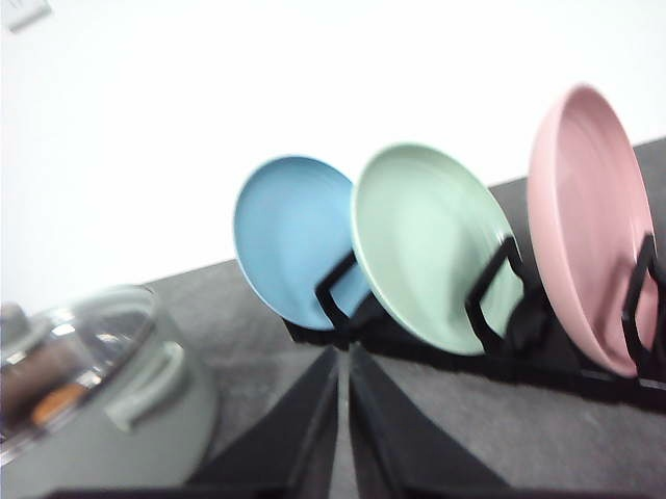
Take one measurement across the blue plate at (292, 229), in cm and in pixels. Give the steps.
True size: about 19.1 cm
Edge pixels: (292, 157), (292, 321)
Apparent size = 321 - 157 = 164 px
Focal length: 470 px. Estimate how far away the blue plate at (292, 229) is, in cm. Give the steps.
Depth = focal length * true size / apparent size = 470 * 19.1 / 164 = 54.7 cm
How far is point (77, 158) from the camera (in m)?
0.84
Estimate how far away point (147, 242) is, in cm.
90.4
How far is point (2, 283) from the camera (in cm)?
101.0
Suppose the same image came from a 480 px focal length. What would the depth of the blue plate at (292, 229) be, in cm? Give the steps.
Depth = focal length * true size / apparent size = 480 * 19.1 / 164 = 55.9 cm
